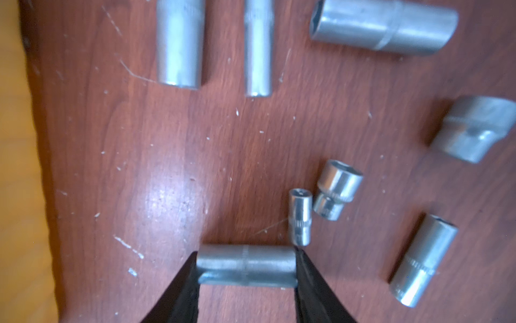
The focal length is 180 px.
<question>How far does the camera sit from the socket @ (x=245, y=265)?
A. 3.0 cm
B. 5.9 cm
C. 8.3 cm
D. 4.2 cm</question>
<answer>C. 8.3 cm</answer>
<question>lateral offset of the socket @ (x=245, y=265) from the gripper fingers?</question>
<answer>0.3 cm left</answer>
